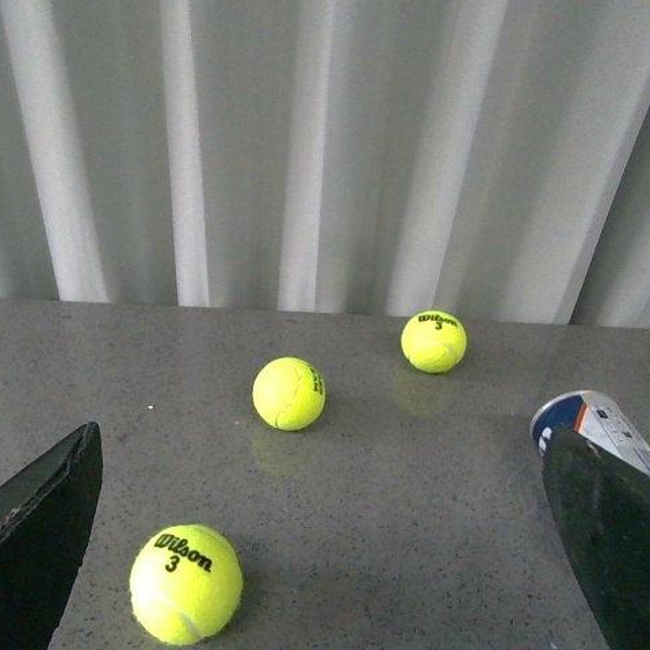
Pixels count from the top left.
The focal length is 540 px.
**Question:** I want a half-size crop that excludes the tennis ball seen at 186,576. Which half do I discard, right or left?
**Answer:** Left.

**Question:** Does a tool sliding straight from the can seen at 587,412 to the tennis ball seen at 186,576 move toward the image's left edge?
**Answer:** Yes.

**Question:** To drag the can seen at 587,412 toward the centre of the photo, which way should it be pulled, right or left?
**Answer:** Left.

